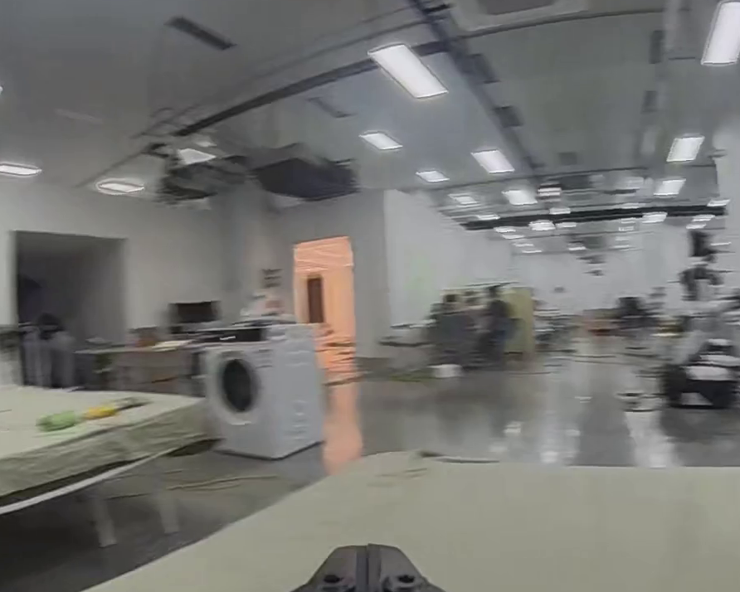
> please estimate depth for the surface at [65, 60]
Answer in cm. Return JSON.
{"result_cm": 533.3}
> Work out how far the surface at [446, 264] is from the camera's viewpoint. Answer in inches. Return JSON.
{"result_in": 328.5}
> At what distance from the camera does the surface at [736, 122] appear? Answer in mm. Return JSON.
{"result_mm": 4874}
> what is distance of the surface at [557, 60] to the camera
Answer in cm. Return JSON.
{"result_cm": 675.0}
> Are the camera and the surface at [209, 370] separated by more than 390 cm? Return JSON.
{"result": false}
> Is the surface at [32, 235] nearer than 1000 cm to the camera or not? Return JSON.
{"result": true}
